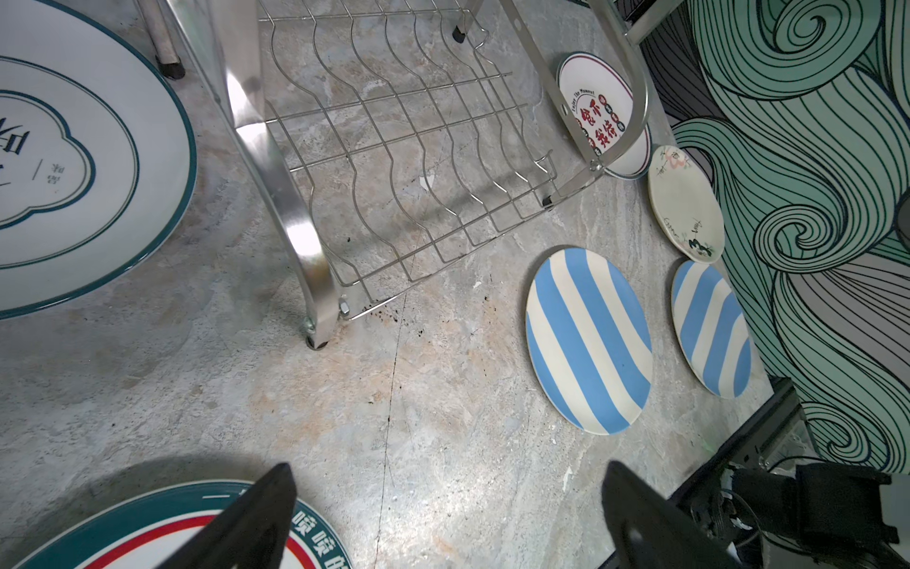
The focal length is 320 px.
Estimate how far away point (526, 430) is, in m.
0.315
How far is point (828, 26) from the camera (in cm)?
48.1
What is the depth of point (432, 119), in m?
0.352
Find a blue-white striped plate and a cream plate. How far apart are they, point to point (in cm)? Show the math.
Blue-white striped plate: at (589, 338), depth ≈ 38.3 cm
Cream plate: at (96, 135), depth ≈ 21.4 cm
Gap across the image ≈ 43.1 cm
Depth gap = 38.3 − 21.4 = 16.9 cm
Straight-line distance = √(gap across the image² + depth gap²) = √(43.1² + 16.9²) = 46.3 cm
